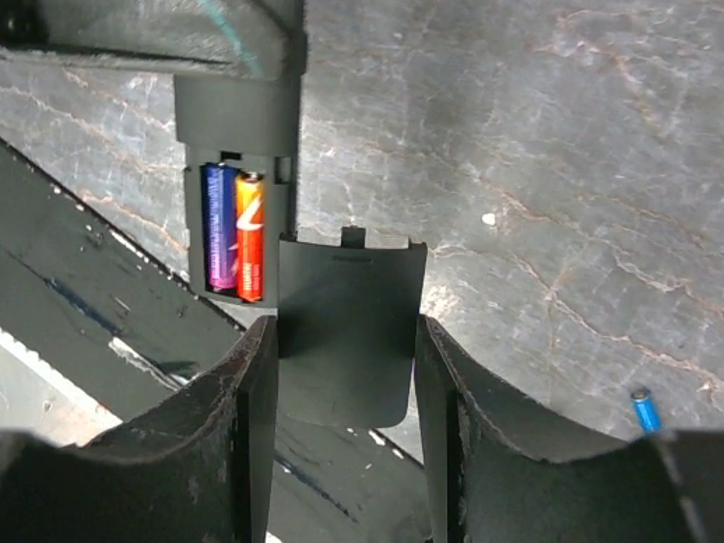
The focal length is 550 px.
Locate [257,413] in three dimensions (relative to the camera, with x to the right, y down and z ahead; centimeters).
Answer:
(-1.9, 2.6, 10.0)

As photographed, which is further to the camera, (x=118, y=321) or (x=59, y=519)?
(x=118, y=321)

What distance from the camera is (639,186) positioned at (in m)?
0.293

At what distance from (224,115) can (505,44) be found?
18.7 centimetres

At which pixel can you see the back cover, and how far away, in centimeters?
[347, 287], 13.8 centimeters

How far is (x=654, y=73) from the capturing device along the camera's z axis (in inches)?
10.92

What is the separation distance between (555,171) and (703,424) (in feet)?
0.569

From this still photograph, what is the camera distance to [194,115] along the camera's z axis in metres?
0.161

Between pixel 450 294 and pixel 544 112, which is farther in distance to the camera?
pixel 450 294

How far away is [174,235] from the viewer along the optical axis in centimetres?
34.6

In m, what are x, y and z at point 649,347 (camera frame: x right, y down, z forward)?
(0.165, 0.044, 0.314)

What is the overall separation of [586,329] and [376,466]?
16.0 centimetres

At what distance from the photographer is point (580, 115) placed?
0.946 feet

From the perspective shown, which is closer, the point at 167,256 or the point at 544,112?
the point at 544,112

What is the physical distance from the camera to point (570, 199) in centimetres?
30.0

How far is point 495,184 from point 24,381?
1.165ft

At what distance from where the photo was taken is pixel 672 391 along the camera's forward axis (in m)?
0.318

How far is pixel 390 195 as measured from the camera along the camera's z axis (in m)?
0.316
